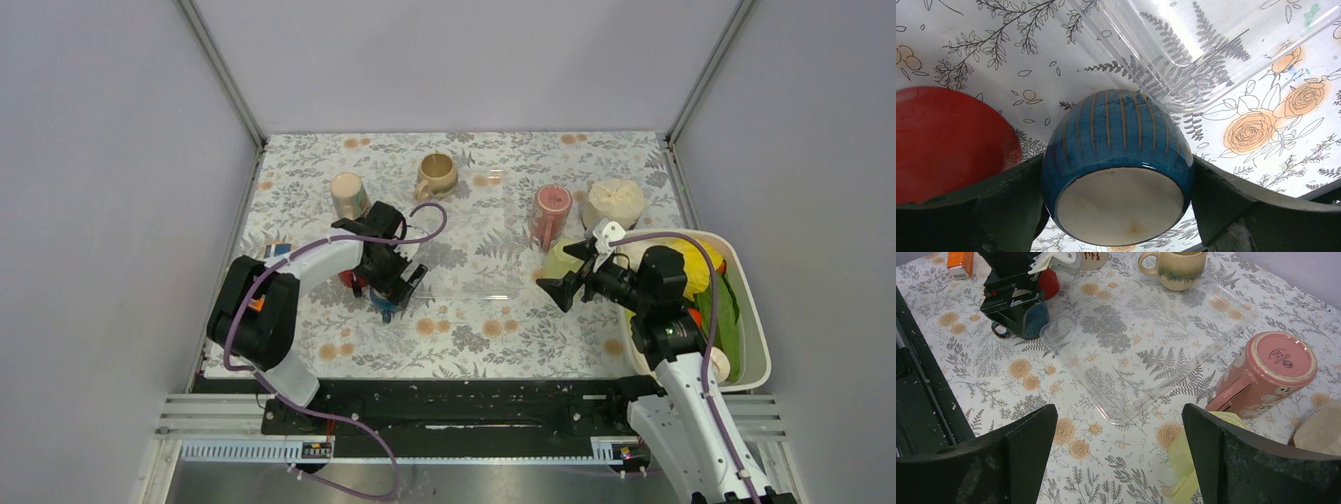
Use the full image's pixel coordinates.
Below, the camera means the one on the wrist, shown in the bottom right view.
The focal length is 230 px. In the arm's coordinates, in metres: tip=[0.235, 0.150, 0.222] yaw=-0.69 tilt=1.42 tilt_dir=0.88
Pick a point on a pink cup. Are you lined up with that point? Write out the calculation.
Pink cup: at (1271, 370)
Spot straight below the gripper: (1120, 468)
Offset right in the image ≈ 0.183 m
Offset up in the image ≈ 0.090 m
Image right, in the arm's axes = (cos(yaw), sin(yaw)) = (cos(-0.69), sin(-0.69)) = (0.771, -0.637)
Image up, in the arm's axes = (-sin(yaw), cos(yaw)) = (0.637, 0.771)
Move = offset right × image right + offset up × image up = 0.183 × (0.771, -0.637) + 0.090 × (0.637, 0.771) = (0.198, -0.047) m
Target = tip + move = (0.235, 0.150) + (0.198, -0.047) = (0.433, 0.103) m
Distance to move = √(0.198² + (-0.047)²) = 0.204 m
Lined up (within 0.02 m)? 0.204 ≥ 0.02, so no
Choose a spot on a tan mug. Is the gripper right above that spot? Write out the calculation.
Tan mug: at (1174, 265)
Spot straight below the gripper: (1120, 468)
Offset right in the image ≈ 0.103 m
Offset up in the image ≈ 0.354 m
Image right, in the arm's axes = (cos(yaw), sin(yaw)) = (cos(-0.69), sin(-0.69)) = (0.771, -0.637)
Image up, in the arm's axes = (-sin(yaw), cos(yaw)) = (0.637, 0.771)
Move = offset right × image right + offset up × image up = 0.103 × (0.771, -0.637) + 0.354 × (0.637, 0.771) = (0.305, 0.207) m
Target = tip + move = (0.235, 0.150) + (0.305, 0.207) = (0.540, 0.357) m
Distance to move = √(0.305² + 0.207²) = 0.369 m
Lined up (within 0.02 m)? 0.369 ≥ 0.02, so no
